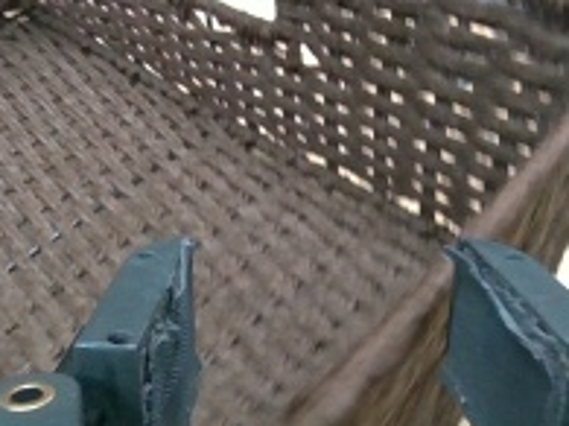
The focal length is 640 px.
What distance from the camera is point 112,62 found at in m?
0.383

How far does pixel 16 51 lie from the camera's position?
1.303 feet

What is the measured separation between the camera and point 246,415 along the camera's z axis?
21.7cm

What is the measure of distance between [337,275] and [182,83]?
0.153 metres

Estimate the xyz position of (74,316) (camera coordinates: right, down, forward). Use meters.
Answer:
(-0.084, 0.042, 0.250)

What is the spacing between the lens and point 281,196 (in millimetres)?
295

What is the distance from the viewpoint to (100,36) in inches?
15.22

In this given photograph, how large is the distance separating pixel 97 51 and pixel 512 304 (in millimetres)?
356

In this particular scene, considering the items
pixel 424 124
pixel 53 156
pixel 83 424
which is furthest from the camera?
pixel 53 156

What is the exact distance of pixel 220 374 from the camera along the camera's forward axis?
23.0cm

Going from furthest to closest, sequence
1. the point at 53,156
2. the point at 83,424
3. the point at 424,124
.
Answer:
the point at 53,156 → the point at 424,124 → the point at 83,424

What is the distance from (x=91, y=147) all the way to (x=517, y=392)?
11.20 inches

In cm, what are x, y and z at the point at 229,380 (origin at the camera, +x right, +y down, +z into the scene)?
(-2.0, 6.1, 22.8)

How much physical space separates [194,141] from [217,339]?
0.121 m

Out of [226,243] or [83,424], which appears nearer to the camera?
[83,424]

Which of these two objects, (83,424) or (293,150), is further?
(293,150)

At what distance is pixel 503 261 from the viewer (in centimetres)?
9.1

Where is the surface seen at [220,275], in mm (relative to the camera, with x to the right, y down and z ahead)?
(-27, 26, 264)

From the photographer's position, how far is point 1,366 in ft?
0.767

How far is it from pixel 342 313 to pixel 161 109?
164 mm

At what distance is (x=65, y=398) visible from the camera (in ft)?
0.214

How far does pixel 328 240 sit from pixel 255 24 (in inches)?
4.21

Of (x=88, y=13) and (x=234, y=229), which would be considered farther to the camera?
(x=88, y=13)
